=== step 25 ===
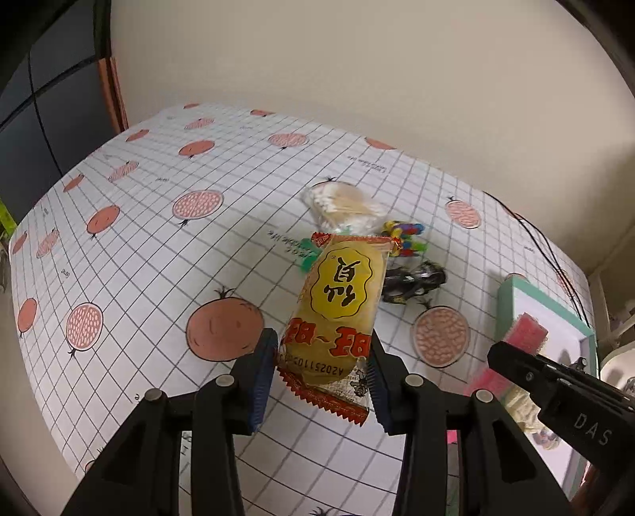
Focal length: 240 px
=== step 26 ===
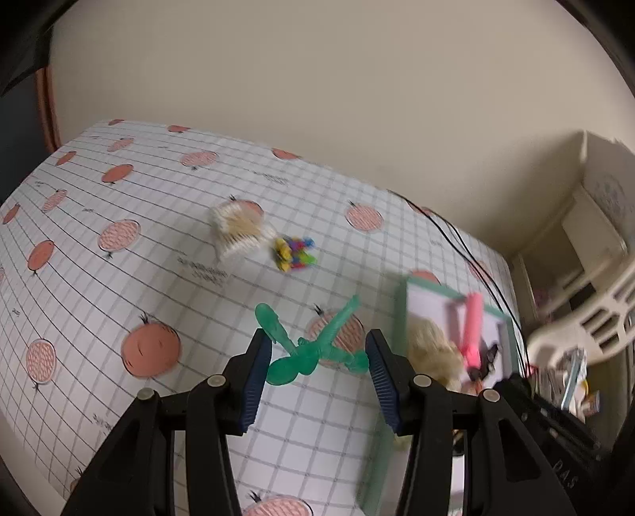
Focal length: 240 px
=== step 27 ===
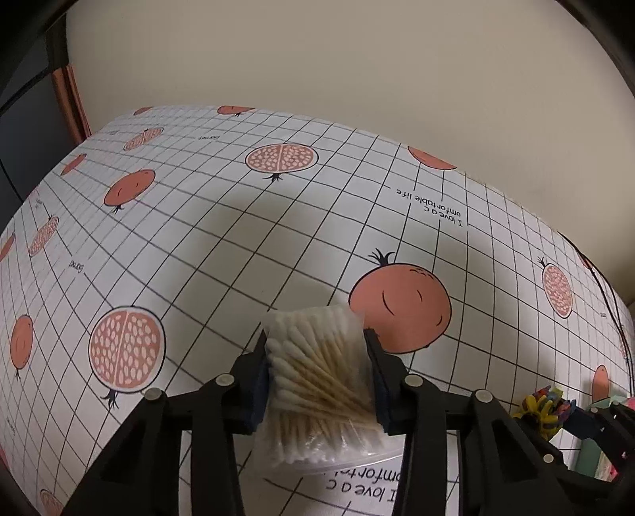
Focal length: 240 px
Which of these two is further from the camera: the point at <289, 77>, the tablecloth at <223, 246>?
The point at <289, 77> is the more distant one.
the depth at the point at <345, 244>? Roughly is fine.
The point at <345, 244> sits about 7 inches away.
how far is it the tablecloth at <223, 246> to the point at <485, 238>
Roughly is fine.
Around 9 inches.
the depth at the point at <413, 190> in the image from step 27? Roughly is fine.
Close to 8 inches.
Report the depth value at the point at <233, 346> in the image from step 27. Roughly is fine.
The depth is 5 inches.
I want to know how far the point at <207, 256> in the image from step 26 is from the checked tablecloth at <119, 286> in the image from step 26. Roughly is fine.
About 5 inches.
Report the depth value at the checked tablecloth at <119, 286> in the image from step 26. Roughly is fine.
Somewhere near 9 inches.
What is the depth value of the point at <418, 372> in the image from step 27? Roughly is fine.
5 inches or so.
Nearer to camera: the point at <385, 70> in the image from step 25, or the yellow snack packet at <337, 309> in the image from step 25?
The yellow snack packet at <337, 309> in the image from step 25 is closest.
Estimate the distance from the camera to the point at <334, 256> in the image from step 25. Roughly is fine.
Estimated at 5 inches.
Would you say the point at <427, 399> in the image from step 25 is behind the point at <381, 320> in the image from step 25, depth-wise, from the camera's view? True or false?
False
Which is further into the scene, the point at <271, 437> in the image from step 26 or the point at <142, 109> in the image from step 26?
My answer is the point at <142, 109> in the image from step 26.
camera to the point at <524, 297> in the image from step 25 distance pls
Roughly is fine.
Somewhere near 8 inches.
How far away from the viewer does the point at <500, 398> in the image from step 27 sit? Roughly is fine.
It's roughly 4 inches from the lens.
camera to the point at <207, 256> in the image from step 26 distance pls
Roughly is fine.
Roughly 11 inches from the viewpoint.
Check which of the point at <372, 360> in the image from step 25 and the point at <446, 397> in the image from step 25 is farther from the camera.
The point at <372, 360> in the image from step 25 is the farther one.
